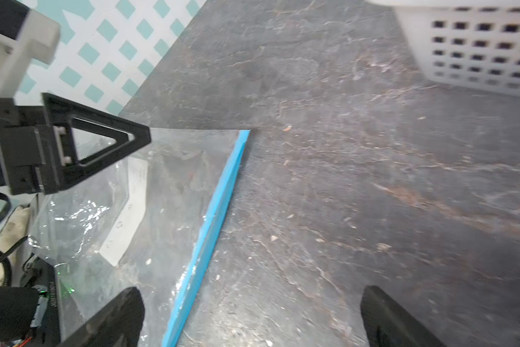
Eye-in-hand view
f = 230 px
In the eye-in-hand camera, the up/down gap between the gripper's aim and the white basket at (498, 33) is 93 mm up.
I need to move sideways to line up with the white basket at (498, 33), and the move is 132 mm right.
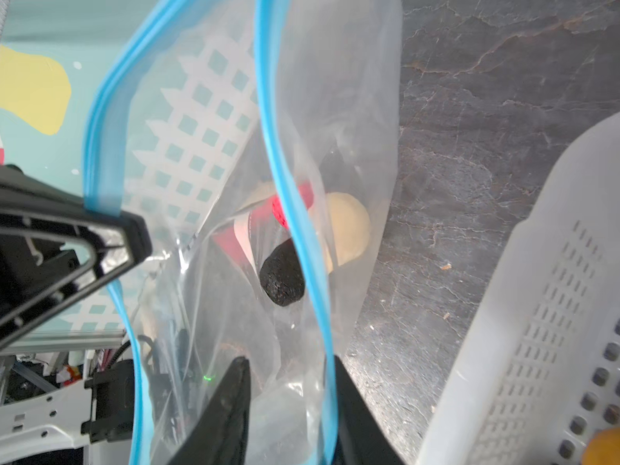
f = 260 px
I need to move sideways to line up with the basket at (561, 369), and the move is 178 mm right.
